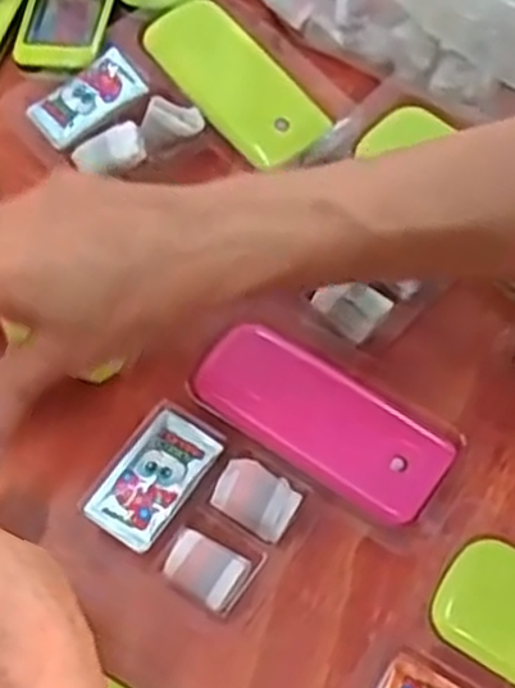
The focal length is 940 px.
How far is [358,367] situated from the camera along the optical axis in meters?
0.393

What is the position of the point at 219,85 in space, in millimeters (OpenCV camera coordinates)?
(-19, -123, 472)

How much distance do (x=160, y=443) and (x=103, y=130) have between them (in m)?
0.164

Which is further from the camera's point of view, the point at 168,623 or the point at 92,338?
the point at 168,623

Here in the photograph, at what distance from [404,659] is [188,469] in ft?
0.352

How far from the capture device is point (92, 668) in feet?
0.897

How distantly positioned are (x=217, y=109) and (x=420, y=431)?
0.621 ft

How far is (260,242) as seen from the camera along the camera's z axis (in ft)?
1.015

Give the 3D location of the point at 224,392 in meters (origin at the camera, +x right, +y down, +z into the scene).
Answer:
(-0.013, 0.020, 0.385)

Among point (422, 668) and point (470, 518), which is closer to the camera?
point (422, 668)

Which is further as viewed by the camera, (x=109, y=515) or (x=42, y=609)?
(x=109, y=515)

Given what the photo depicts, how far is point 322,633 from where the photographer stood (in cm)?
34.8

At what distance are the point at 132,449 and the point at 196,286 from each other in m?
0.090

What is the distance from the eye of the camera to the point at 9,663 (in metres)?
0.264

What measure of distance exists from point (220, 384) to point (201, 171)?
0.116 meters

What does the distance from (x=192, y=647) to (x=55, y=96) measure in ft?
0.899

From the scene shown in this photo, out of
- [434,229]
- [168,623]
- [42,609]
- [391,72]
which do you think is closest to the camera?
[42,609]

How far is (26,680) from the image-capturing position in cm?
26.1

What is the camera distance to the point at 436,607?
336 millimetres

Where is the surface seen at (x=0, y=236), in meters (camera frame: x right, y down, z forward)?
(-0.087, -0.036, 0.320)

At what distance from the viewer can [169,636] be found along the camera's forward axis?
13.91 inches

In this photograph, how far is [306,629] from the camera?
13.75 inches

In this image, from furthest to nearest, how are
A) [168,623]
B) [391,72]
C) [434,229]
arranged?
[391,72]
[168,623]
[434,229]
